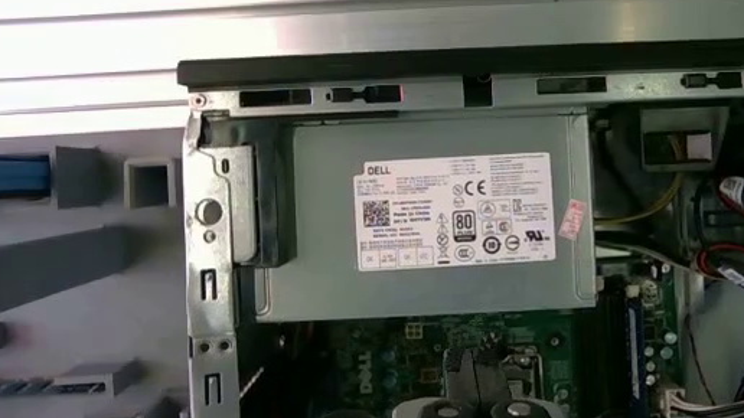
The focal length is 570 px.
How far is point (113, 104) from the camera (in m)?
0.378
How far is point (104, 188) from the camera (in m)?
0.370
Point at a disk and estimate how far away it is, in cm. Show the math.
Location: (13, 176)
Edges: (14, 156), (14, 198)
Span in the image = 198 - 156 = 42 px
Physical span: about 2.3 cm
Depth = focal length * physical span / span in the image = 570 * 2.3 / 42 = 31.2 cm
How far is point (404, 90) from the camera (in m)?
0.214
